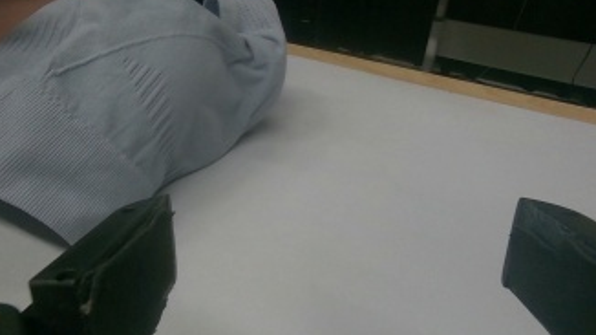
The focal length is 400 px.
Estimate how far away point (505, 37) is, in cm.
153.8
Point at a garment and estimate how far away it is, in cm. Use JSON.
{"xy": [117, 92], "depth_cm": 21.7}
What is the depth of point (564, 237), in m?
0.074
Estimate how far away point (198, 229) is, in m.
0.246
